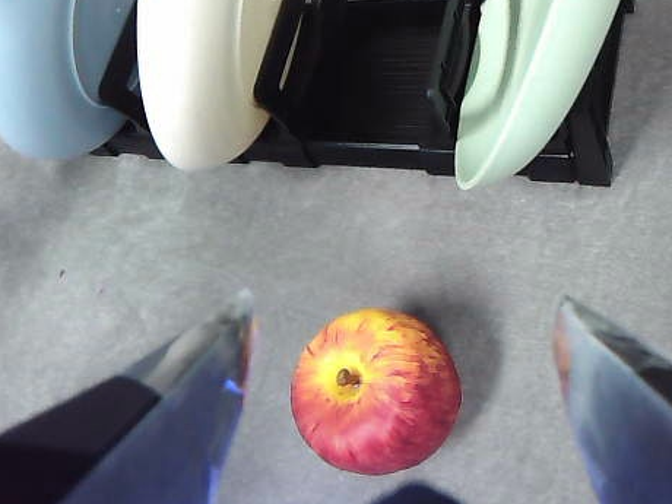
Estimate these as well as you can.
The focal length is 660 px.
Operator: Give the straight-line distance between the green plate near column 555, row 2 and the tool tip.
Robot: 12.2 centimeters
